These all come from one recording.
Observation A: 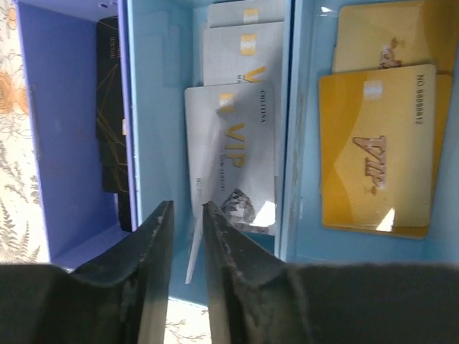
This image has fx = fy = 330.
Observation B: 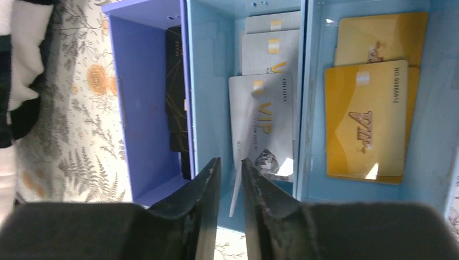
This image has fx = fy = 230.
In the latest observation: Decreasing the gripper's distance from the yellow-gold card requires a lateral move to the right.
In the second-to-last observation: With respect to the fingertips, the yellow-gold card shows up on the right side of the frame.
